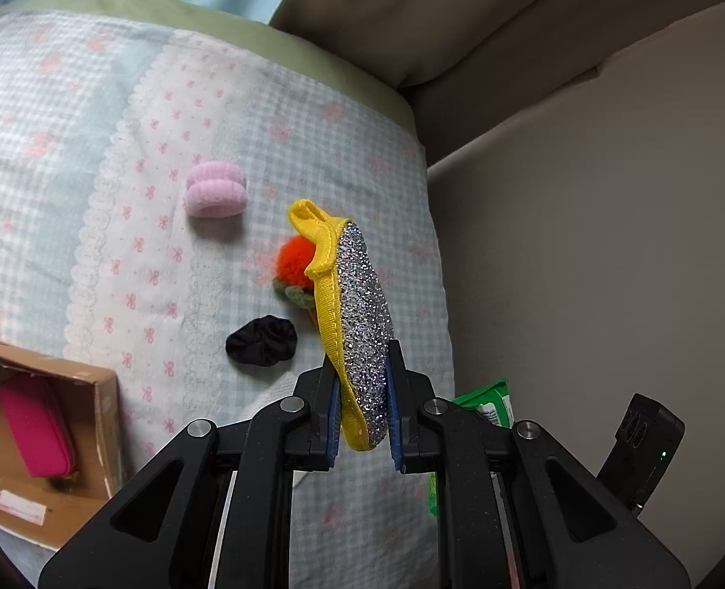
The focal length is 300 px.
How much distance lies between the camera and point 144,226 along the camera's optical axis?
0.265m

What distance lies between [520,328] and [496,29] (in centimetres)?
62.5

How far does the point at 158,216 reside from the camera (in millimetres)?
275

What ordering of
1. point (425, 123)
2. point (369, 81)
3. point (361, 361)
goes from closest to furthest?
point (361, 361), point (369, 81), point (425, 123)

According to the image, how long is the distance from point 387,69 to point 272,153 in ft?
1.255

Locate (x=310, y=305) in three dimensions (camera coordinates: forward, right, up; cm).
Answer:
(32.1, -5.5, -1.1)

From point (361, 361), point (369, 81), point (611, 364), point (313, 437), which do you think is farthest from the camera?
point (369, 81)

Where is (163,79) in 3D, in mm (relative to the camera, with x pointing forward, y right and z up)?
(276, -281, 292)

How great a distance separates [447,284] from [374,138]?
389mm

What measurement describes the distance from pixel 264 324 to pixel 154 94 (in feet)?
1.132

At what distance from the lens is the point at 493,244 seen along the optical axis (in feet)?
2.048

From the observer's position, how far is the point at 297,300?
0.312m

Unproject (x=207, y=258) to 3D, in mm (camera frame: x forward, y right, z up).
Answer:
(307, -172, 37)

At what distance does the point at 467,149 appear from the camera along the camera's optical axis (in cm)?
69.1

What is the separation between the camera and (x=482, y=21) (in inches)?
14.56

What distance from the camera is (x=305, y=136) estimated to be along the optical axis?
0.409m

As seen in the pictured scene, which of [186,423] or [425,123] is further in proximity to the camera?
[425,123]

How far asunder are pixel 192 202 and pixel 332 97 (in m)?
0.330

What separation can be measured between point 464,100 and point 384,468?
2.471ft

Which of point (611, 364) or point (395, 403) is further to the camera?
point (611, 364)

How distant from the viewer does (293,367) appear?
0.345 meters

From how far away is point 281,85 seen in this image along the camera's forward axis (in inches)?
15.48

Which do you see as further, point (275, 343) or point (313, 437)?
point (275, 343)
